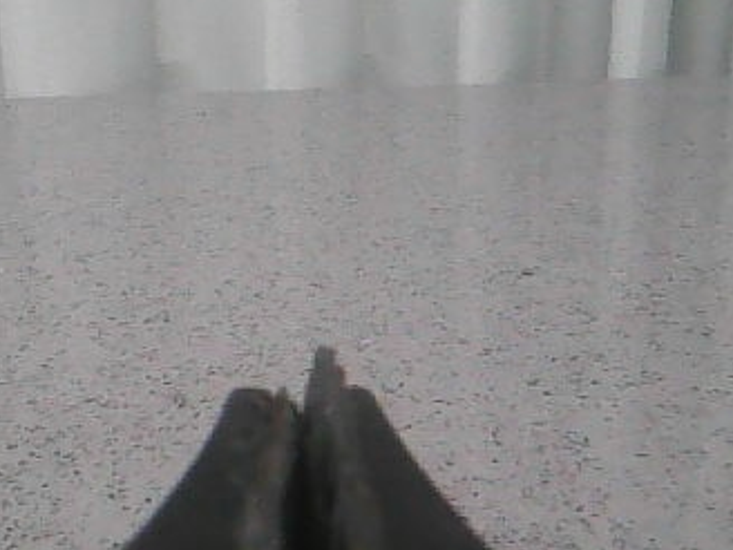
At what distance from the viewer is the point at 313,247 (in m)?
0.459

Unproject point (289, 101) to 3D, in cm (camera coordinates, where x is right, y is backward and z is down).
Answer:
(-5.0, -71.1, -11.4)

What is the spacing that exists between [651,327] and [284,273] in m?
0.140

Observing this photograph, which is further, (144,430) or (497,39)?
(497,39)

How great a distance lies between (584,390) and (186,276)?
0.167 meters

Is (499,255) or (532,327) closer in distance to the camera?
(532,327)

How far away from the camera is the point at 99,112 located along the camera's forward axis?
2.255 feet

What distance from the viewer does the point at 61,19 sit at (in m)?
0.704

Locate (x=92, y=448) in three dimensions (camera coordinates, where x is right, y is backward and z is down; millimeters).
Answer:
(-78, -313, 49)

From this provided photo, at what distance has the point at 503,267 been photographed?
43.7 centimetres

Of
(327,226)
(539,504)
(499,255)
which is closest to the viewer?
(539,504)

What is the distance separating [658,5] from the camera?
74.2 cm

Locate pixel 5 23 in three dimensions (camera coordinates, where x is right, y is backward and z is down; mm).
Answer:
(-240, -712, -167)

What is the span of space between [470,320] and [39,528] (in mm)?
171

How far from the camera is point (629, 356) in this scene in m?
0.365

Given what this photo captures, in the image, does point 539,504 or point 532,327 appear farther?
point 532,327

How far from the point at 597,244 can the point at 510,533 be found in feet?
0.676

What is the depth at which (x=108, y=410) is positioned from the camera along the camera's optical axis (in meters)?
0.333

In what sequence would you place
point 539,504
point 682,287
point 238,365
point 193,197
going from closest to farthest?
point 539,504, point 238,365, point 682,287, point 193,197

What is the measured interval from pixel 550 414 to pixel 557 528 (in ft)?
0.182

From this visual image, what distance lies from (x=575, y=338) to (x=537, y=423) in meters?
0.059

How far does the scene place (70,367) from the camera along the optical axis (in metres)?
0.359

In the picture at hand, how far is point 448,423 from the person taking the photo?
12.85 inches
